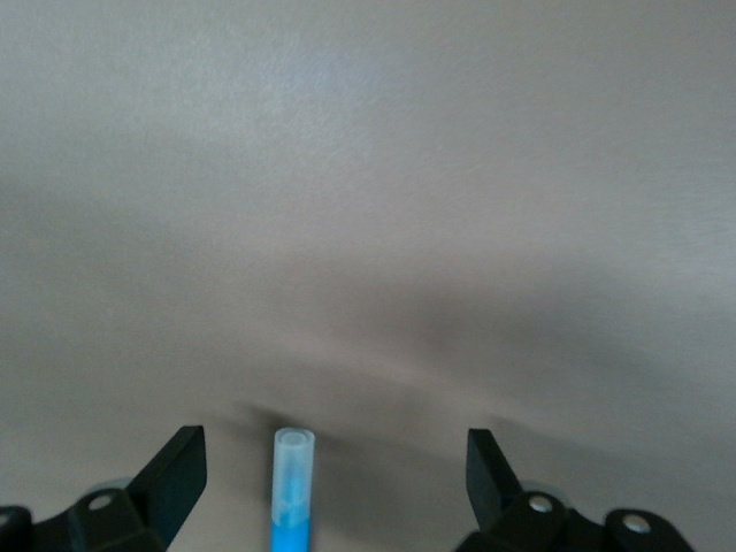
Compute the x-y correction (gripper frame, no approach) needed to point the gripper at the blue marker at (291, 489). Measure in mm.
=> 20 mm to the left, 24 mm down
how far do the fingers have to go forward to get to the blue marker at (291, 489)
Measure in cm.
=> 0.6 cm
